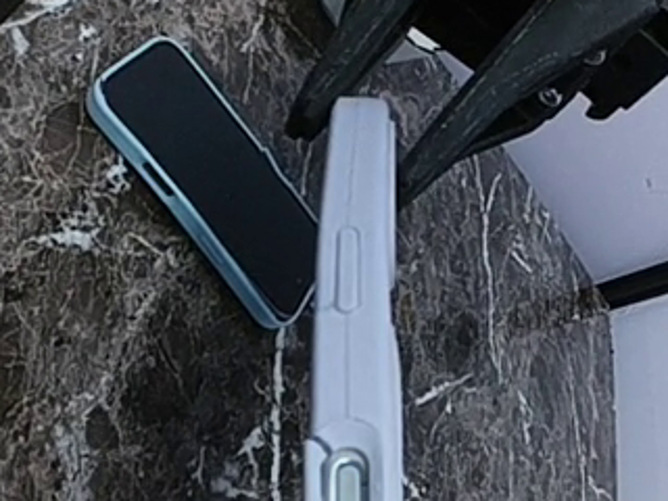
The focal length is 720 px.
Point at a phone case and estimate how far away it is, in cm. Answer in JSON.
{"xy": [355, 449], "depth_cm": 9.1}
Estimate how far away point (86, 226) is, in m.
0.28
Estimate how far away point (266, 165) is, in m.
0.37
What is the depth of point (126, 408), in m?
0.27
